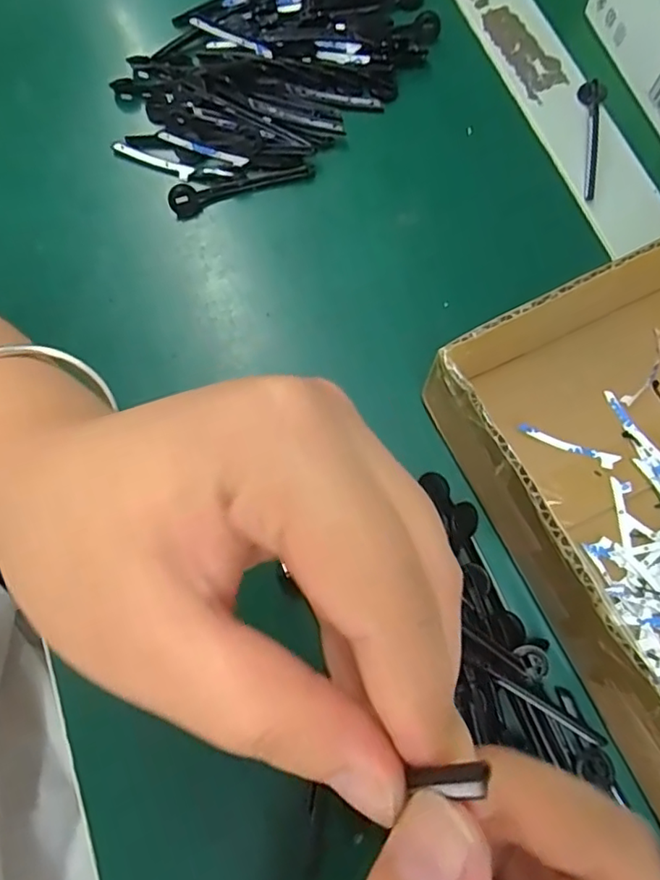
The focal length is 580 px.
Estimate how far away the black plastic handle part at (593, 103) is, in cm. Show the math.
Edge pixels: (592, 79), (591, 201)
Physical size: about 6.3 cm
Size in pixels = sqrt((592 - 591)^2 + (201 - 79)^2) = 122 px
Depth = focal length * physical size / size in pixels = 580 * 6.3 / 122 = 30.0 cm
